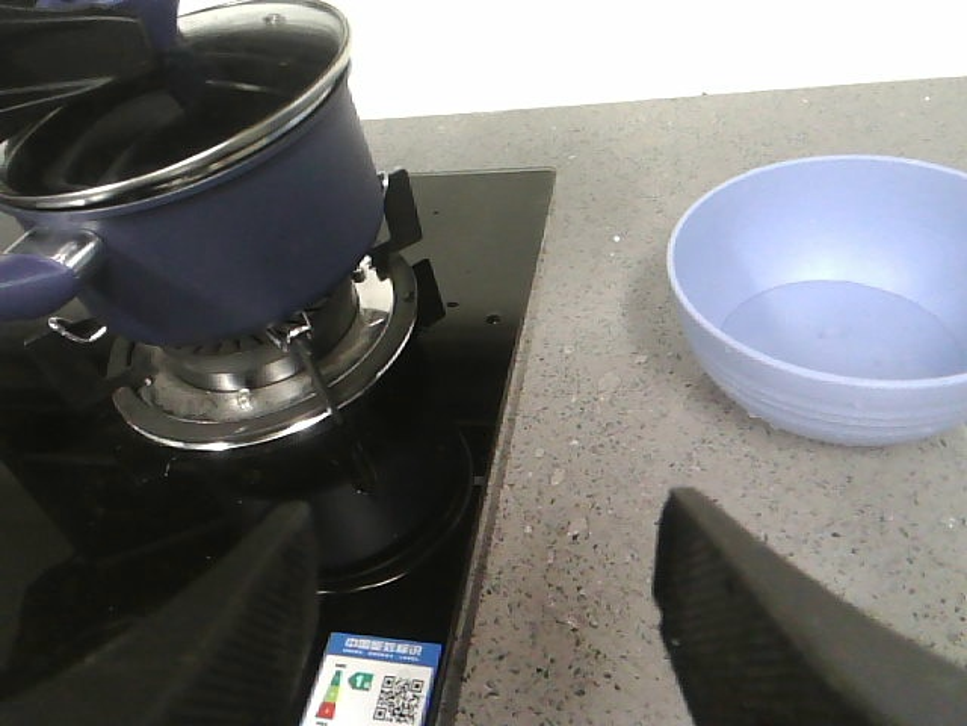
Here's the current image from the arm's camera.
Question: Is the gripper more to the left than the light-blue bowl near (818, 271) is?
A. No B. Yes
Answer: B

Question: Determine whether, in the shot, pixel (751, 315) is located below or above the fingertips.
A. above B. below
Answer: A

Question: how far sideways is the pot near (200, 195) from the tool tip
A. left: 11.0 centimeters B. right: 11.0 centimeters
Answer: A

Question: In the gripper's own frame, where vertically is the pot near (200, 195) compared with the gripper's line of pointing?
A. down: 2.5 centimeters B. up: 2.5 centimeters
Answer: B

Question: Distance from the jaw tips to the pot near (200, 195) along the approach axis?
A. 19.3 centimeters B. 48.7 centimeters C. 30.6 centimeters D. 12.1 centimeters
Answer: A

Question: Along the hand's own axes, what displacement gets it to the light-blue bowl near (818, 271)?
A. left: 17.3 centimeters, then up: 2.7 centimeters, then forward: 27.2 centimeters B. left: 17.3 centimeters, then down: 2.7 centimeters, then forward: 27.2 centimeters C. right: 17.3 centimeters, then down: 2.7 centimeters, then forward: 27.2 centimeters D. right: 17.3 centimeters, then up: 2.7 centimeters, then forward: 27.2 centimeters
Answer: C

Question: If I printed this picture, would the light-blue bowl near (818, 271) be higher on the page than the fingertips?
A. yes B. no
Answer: A

